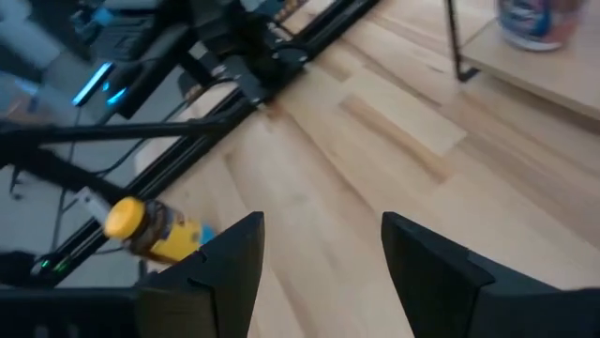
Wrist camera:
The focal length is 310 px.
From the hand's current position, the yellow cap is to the left.
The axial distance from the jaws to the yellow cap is 21.1 centimetres.
